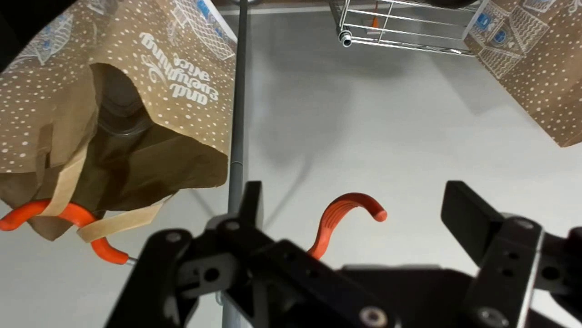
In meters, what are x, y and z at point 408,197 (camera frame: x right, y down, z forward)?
(0.292, 0.082, 0.842)

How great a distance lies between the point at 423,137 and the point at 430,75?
1.135 feet

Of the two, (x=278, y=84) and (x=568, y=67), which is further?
(x=278, y=84)

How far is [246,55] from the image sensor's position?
4.283ft

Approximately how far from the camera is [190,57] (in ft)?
1.375

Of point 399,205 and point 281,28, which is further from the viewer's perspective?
point 281,28

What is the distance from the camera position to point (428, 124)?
3.385 ft

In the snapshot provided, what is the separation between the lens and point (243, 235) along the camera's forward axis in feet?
0.367

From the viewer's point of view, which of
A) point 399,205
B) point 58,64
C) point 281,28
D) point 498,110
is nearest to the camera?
point 58,64

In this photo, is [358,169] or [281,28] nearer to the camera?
[358,169]

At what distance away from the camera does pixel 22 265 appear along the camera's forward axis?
28.40 inches

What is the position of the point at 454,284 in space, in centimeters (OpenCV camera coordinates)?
(4.4, 3.2, 9.1)

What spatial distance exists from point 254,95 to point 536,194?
0.858 metres

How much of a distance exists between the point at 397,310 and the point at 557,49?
64.2 cm

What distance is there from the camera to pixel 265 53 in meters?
1.315

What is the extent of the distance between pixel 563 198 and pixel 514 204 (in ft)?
0.437

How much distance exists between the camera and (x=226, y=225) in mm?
115

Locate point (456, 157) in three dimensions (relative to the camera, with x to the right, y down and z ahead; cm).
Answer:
(45.9, -2.0, 93.5)

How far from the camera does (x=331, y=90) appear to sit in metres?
1.148

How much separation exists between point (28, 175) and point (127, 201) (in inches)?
4.42

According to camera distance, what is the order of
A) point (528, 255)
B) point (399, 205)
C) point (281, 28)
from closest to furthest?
point (528, 255) → point (399, 205) → point (281, 28)

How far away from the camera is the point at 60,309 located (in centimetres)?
66.5

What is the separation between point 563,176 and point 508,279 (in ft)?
3.439
